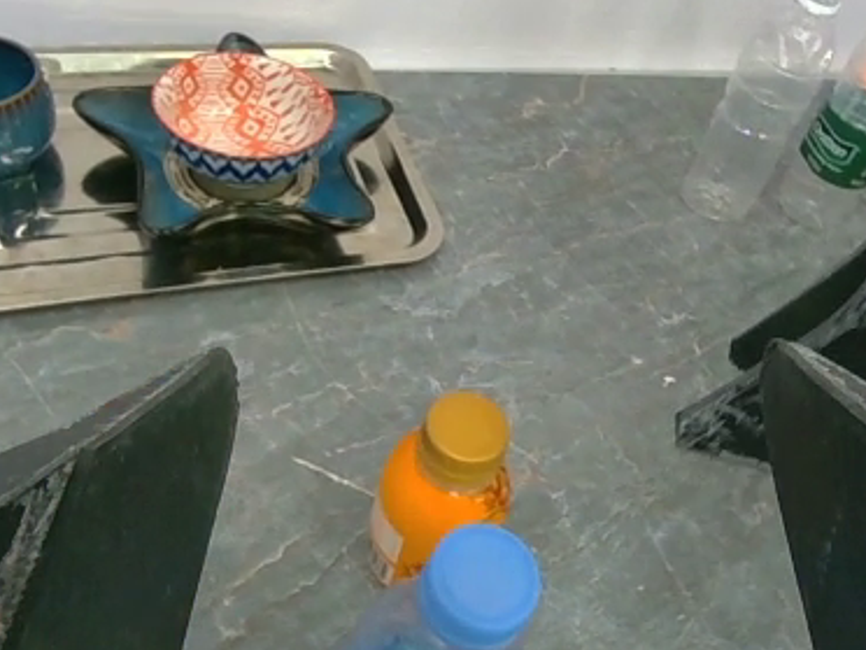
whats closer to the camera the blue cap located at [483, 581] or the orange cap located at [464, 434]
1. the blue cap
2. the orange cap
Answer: 1
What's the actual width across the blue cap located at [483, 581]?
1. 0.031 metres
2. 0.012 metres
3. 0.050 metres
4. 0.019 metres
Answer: 1
